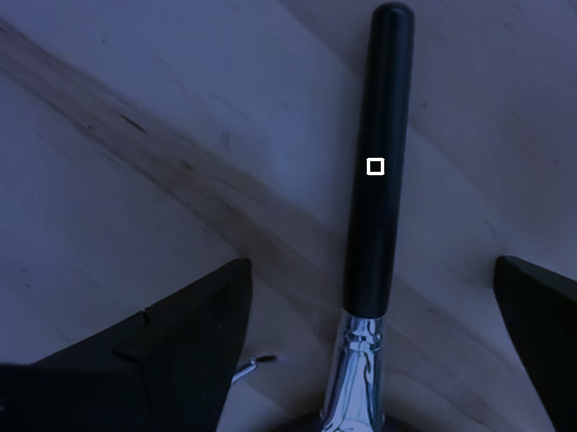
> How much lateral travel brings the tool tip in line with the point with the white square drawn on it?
Left by 0.004 metres.
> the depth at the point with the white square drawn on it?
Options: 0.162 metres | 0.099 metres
0.099 metres
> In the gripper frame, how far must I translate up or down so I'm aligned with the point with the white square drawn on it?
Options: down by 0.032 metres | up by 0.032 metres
up by 0.032 metres
